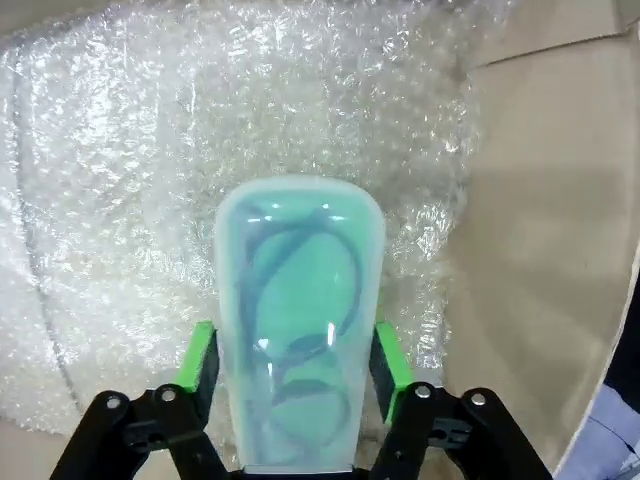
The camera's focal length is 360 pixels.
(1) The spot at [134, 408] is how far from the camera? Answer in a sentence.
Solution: Along the camera's viewing axis, the spot at [134, 408] is 91 millimetres out.
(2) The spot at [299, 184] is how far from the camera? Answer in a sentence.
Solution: Along the camera's viewing axis, the spot at [299, 184] is 127 millimetres out.
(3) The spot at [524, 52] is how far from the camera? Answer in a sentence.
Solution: Along the camera's viewing axis, the spot at [524, 52] is 99 millimetres out.
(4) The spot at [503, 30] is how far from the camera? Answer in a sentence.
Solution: Along the camera's viewing axis, the spot at [503, 30] is 106 millimetres out.
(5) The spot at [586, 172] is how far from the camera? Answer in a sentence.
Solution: Along the camera's viewing axis, the spot at [586, 172] is 85 millimetres out.
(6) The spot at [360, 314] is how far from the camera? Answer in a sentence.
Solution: Along the camera's viewing axis, the spot at [360, 314] is 139 millimetres out.
